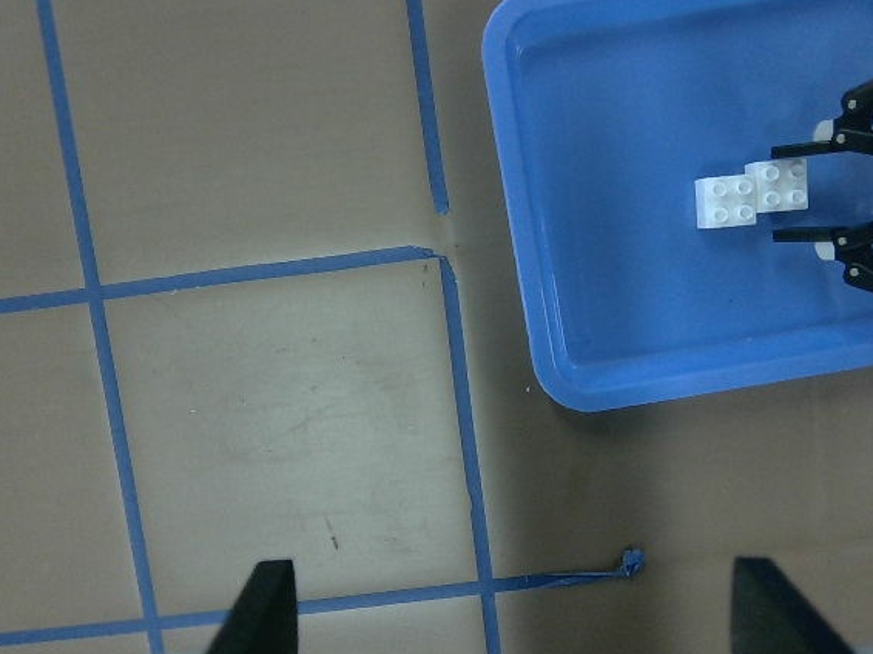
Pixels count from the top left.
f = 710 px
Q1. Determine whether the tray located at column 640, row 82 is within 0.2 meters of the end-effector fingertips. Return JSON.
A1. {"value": false}

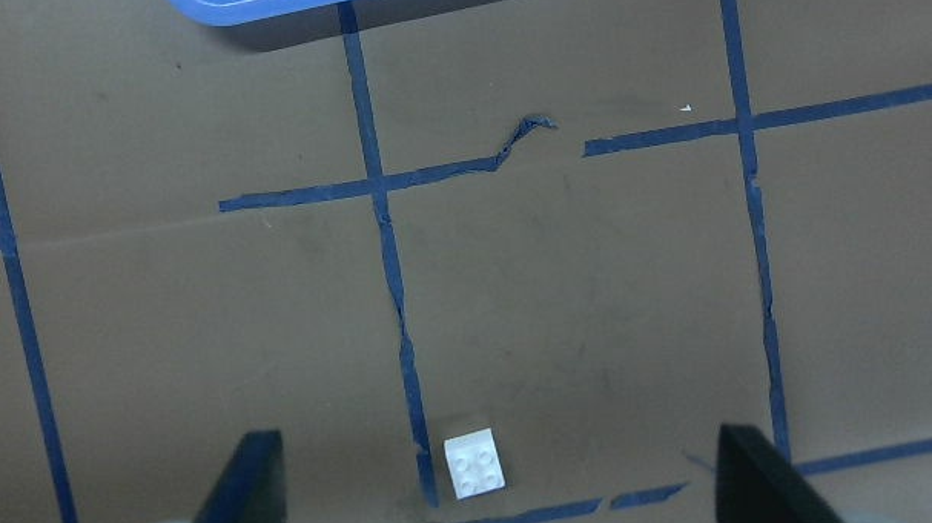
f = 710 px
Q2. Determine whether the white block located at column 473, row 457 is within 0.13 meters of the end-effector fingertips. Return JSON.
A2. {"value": false}

